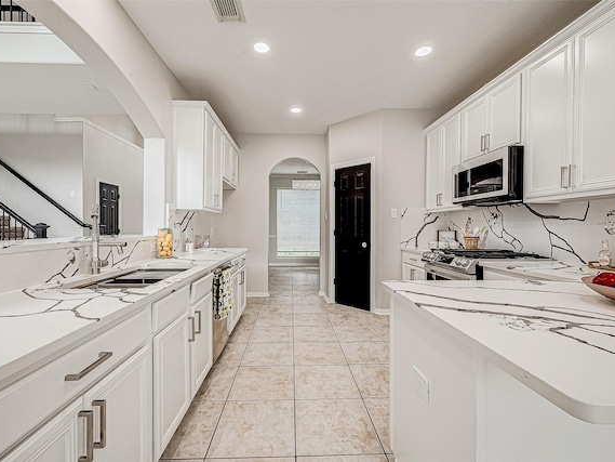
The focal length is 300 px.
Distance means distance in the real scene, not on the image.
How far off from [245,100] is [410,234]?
2.80m

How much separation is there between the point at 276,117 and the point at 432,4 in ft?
8.41

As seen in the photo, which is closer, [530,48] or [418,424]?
[418,424]

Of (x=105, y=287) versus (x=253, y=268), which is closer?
(x=105, y=287)

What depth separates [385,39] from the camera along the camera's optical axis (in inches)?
101

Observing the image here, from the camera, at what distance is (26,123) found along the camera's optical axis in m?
4.80

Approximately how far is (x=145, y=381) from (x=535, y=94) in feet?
10.1

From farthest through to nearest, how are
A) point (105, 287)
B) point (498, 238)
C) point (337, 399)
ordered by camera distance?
1. point (498, 238)
2. point (337, 399)
3. point (105, 287)

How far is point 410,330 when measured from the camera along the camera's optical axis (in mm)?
1258

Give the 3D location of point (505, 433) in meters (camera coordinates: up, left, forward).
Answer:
(-0.53, -0.51, 0.79)

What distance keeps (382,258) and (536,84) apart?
8.05 ft

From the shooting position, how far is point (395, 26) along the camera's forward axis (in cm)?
240

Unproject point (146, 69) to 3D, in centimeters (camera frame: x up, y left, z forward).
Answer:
(137, 137, 248)

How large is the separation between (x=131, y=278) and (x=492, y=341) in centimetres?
200

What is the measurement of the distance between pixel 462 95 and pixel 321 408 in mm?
3781

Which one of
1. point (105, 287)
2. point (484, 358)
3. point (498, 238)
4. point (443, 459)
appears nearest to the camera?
point (484, 358)

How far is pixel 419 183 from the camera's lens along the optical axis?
4.14m

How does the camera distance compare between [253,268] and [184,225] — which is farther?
[253,268]

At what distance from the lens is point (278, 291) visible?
18.2ft

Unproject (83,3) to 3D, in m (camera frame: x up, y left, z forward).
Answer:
(1.33, 1.31, 1.69)

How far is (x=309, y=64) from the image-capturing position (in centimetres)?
293

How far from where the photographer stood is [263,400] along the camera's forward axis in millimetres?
2043

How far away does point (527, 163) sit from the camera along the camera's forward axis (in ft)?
7.75
